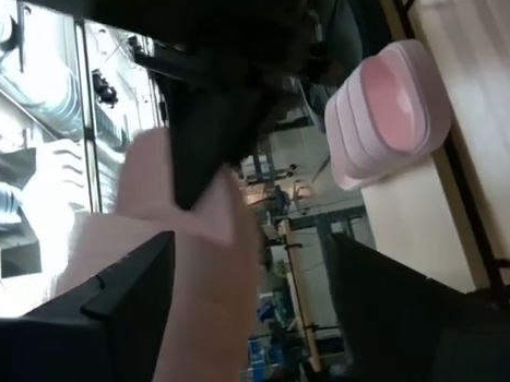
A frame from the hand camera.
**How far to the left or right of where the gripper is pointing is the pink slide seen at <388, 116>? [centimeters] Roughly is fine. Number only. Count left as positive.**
-13

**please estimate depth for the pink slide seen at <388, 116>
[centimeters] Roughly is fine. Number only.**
29

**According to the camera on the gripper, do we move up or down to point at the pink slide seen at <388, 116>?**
up

